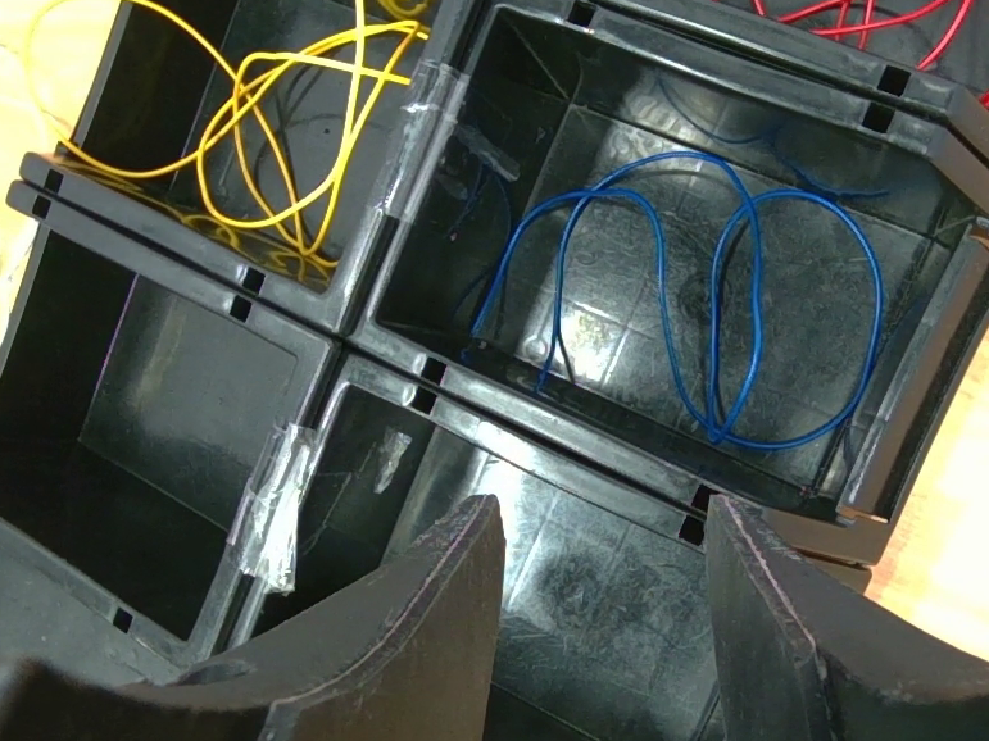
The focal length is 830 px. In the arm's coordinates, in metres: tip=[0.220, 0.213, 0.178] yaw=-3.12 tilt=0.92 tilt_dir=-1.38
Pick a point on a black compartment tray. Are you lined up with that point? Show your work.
Black compartment tray: pixel (275, 9)
Spot straight below the gripper: (670, 487)
Error right in the picture ≈ -0.173 m
Error up in the picture ≈ 0.193 m
Picture right, in the arm's axes = (cos(yaw), sin(yaw)) = (cos(-3.12), sin(-3.12)) = (-1.000, -0.022)
Picture up, in the arm's axes = (-sin(yaw), cos(yaw)) = (0.022, -1.000)
Move = error right × picture right + error up × picture up = -0.173 × (-1.000, -0.022) + 0.193 × (0.022, -1.000) = (0.177, -0.189) m
New position = tip + move = (0.220, 0.213) + (0.177, -0.189) = (0.397, 0.024) m
Length of the move = √(0.177² + (-0.189)²) = 0.259 m
Lined up (within 0.02 m)? 0.259 ≥ 0.02, so no
